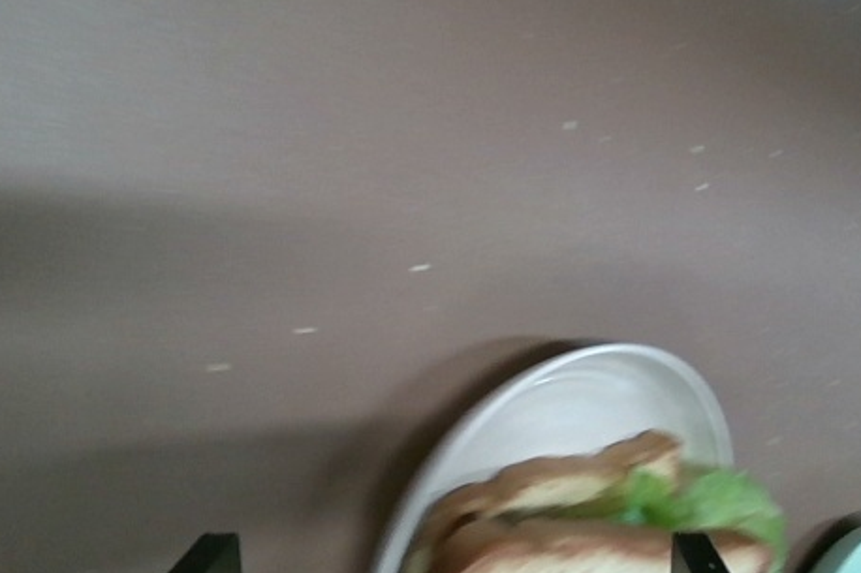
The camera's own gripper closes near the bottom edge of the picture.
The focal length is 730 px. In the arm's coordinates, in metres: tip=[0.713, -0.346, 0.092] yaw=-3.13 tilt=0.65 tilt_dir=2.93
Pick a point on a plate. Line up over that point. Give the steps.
Plate: at (517, 416)
Spot straight below the gripper: (290, 405)
Offset right in the picture ~ 0.092 m
Offset up in the picture ~ -0.026 m
Picture right, in the arm's axes = (cos(yaw), sin(yaw)) = (cos(-3.13), sin(-3.13)) = (-1.000, -0.012)
Picture up, in the arm's axes = (-sin(yaw), cos(yaw)) = (0.012, -1.000)
Move = offset right * picture right + offset up * picture up = 0.092 * (-1.000, -0.012) + (-0.026) * (0.012, -1.000) = (-0.092, 0.025) m
New position = tip + move = (0.713, -0.346) + (-0.092, 0.025) = (0.621, -0.321) m
Length of the move = sqrt((-0.092)**2 + 0.025**2) = 0.095 m
Lined up before moving (within 0.02 m)? 0.095 >= 0.02, so no
